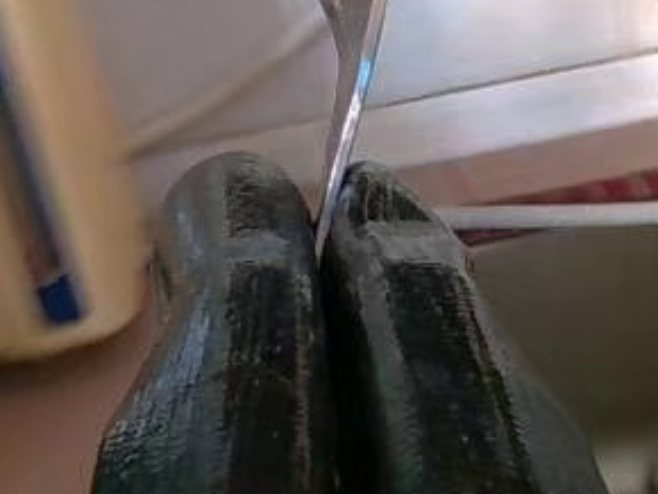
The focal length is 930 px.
Q1. Please report the distance between the lens and the spot at pixel x=559, y=209. Tell me briefly.
A1. About 43 centimetres from the camera.

Q2. The spot at pixel x=321, y=449 is how far from the camera? Tell me briefly.
A2. Close to 6 centimetres.

Q3. Let me know the depth of the spot at pixel x=595, y=32. Tell me briefly.
A3. Close to 49 centimetres.

Q4. In three-dimensional space, how far apart are the spot at pixel x=448, y=286 and the spot at pixel x=321, y=449? Tell me briefly.
A4. ~2 centimetres

Q5. I need the actual distance from the spot at pixel x=105, y=297 to the spot at pixel x=559, y=209, not the on-screen one. Tell me briefly.
A5. About 21 centimetres apart.

